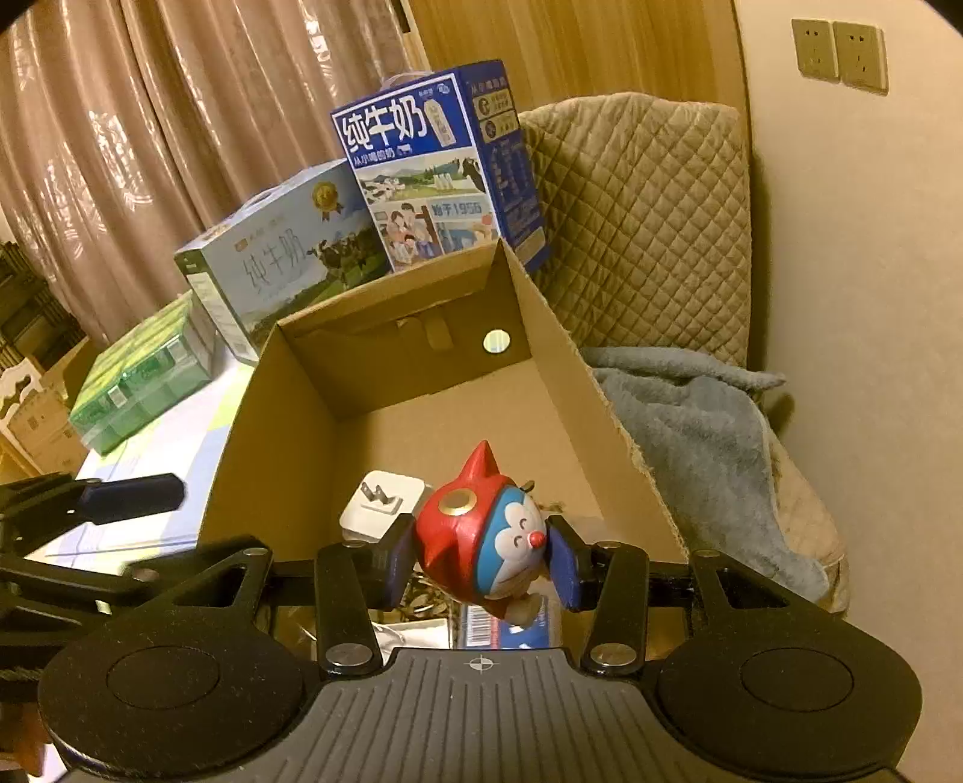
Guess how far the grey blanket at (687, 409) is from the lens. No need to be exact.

around 63 cm

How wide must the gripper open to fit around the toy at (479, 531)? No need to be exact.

around 4 cm

